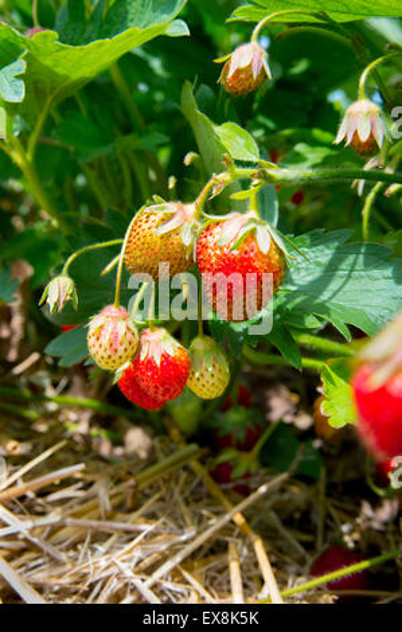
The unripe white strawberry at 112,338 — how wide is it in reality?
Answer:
1.8 cm
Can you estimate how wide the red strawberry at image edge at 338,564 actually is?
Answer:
2.5 cm
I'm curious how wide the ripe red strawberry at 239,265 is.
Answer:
2.9 cm
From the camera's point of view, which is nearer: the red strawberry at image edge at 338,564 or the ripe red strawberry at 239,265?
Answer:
the ripe red strawberry
